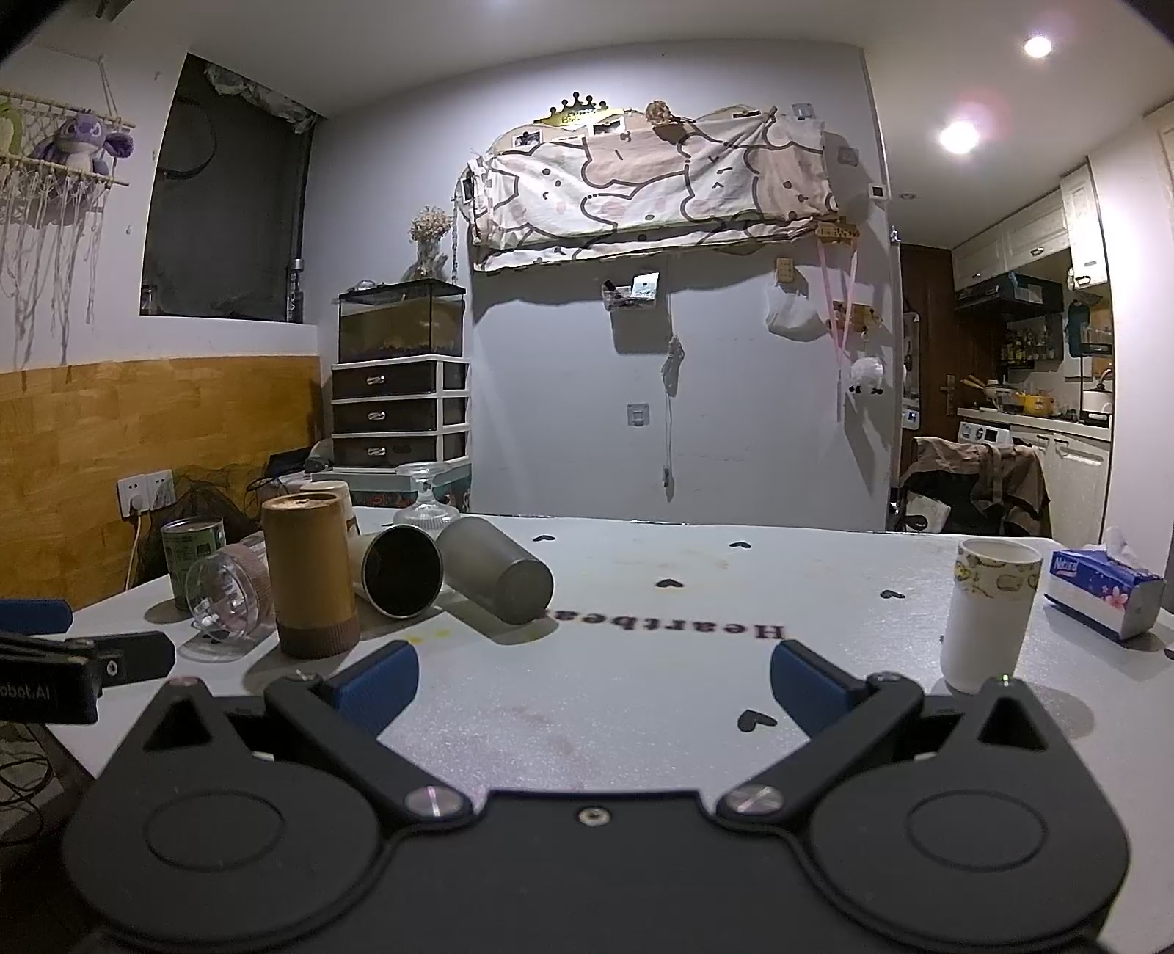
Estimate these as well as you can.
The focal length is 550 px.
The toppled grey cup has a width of 63 millimetres.
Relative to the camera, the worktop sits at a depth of 324 millimetres.
